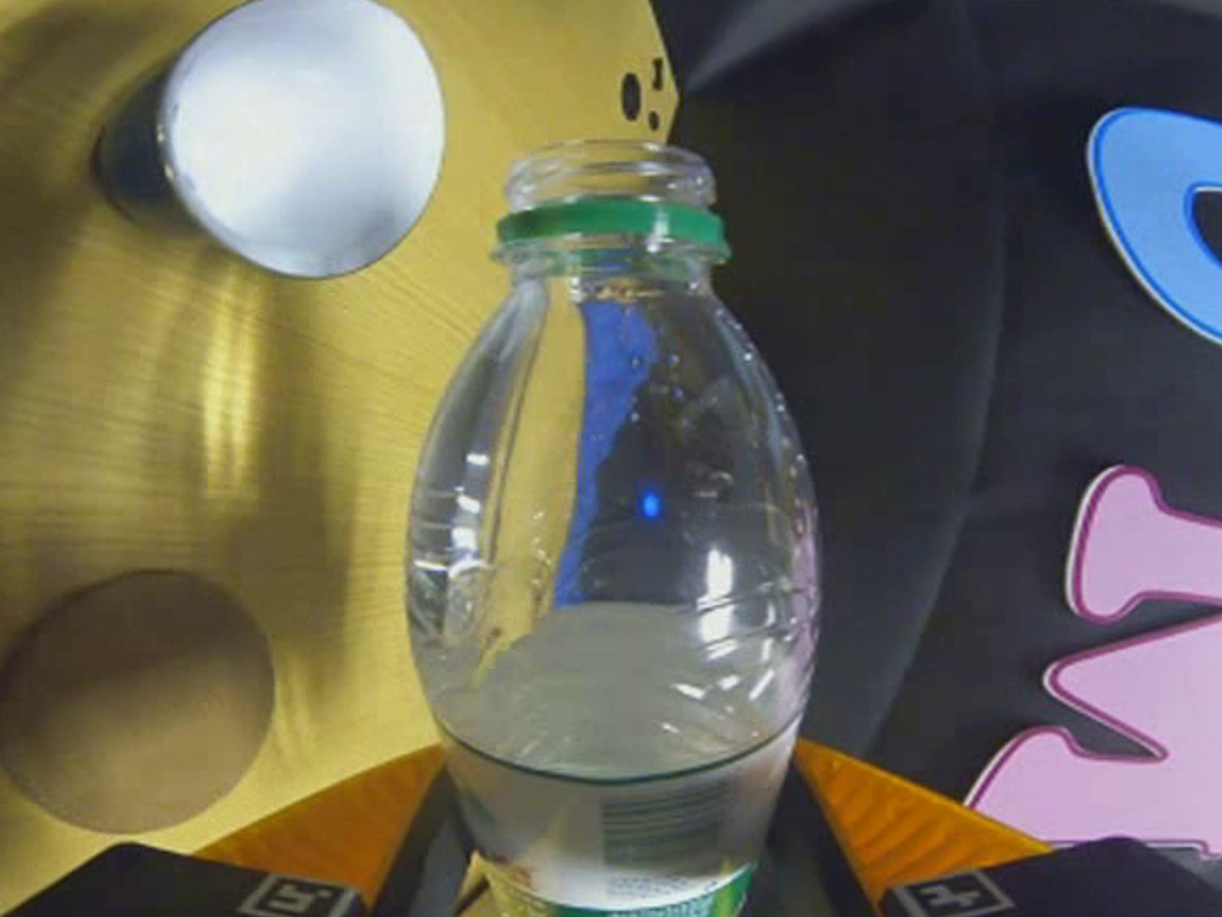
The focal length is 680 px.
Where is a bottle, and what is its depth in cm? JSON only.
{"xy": [609, 506], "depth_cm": 8.4}
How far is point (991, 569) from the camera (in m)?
0.392
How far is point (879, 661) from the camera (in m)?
0.423
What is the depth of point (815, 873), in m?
0.089
